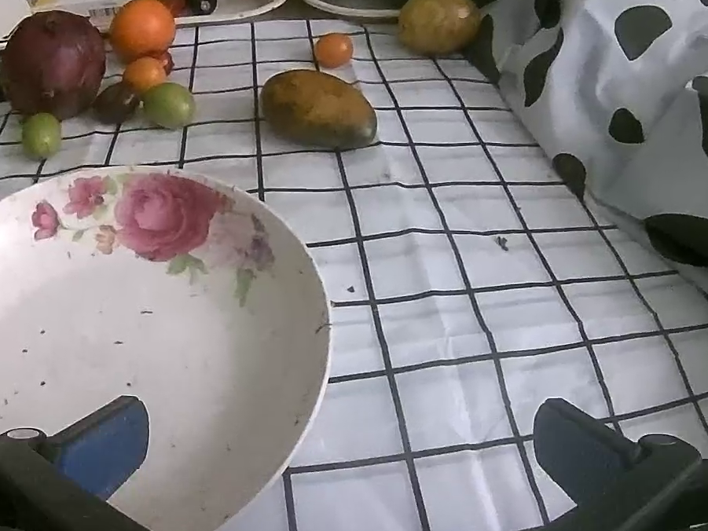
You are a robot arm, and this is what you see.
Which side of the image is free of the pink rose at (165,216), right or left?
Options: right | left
right
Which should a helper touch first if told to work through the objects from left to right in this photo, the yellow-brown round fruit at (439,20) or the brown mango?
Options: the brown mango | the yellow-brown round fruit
the brown mango
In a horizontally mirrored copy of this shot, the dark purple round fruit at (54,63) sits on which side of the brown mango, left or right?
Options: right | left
right
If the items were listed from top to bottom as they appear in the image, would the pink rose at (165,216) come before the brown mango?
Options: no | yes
no
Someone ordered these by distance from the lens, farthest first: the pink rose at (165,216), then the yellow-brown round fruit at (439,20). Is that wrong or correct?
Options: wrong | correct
wrong
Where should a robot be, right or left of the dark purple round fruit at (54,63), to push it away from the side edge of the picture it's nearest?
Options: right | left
left
